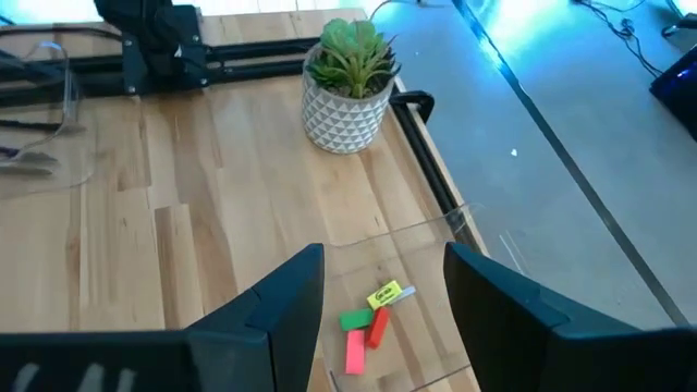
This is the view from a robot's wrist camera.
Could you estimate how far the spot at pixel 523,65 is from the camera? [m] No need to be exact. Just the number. 2.48
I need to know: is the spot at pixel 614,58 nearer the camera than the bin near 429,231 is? No.
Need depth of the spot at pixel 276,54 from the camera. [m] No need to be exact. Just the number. 0.67
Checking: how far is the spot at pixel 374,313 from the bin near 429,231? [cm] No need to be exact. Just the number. 16
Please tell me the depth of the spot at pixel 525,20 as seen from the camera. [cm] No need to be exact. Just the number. 277
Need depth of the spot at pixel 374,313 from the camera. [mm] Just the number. 460
